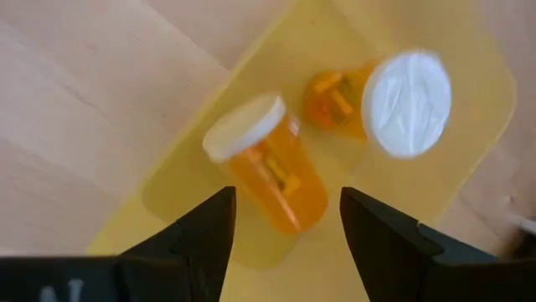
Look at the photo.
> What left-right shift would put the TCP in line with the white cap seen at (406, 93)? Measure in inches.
right by 1.9 inches
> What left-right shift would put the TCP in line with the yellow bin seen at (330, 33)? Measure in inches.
right by 1.1 inches
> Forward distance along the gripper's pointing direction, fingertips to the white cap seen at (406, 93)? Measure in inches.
about 0.7 inches
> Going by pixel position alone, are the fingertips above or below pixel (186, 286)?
above
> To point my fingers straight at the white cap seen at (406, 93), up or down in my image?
up
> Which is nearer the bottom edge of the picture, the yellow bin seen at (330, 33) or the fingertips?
the fingertips
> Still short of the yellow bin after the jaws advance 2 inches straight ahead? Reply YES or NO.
YES
